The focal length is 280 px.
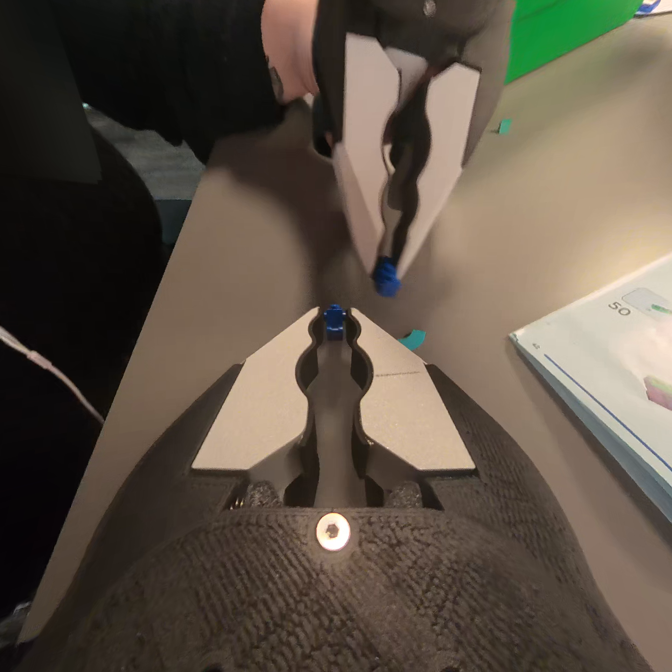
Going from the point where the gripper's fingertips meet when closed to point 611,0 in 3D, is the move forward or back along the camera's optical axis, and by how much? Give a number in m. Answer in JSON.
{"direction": "forward", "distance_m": 0.101}

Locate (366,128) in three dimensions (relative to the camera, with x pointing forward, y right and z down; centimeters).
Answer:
(12.8, 1.4, -9.5)

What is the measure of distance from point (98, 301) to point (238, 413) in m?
0.166

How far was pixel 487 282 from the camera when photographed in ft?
0.593

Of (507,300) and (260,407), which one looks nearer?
(260,407)

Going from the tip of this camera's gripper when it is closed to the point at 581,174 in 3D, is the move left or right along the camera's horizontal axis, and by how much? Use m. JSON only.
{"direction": "right", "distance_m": 0.186}

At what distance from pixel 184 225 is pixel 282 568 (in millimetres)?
251

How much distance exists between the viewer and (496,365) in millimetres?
157

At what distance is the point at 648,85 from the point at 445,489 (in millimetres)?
407

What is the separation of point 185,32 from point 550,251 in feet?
0.984

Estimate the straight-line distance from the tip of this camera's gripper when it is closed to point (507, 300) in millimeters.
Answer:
109

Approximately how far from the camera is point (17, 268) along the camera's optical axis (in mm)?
145

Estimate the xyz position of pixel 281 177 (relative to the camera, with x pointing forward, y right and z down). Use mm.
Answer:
(245, -48, -137)

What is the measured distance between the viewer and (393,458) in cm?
6.7

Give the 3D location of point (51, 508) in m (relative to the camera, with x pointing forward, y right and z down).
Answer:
(0.170, -0.171, 0.104)

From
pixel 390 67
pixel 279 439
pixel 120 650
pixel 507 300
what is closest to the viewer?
pixel 120 650

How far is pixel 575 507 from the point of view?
126 millimetres

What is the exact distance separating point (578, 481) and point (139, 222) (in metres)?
0.316

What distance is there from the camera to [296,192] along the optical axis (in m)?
0.235

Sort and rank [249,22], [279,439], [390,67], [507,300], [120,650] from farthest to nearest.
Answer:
[249,22] > [507,300] > [390,67] > [279,439] > [120,650]

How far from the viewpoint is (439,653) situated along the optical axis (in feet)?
0.124

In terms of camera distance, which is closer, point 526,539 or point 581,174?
point 526,539

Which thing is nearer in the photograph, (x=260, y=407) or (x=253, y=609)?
(x=253, y=609)

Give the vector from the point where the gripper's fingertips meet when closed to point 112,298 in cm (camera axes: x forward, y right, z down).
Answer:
(3.5, -14.9, -1.2)

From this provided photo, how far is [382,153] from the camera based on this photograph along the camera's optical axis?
13.2cm

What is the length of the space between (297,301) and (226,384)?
0.354 ft

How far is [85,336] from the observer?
0.172 metres
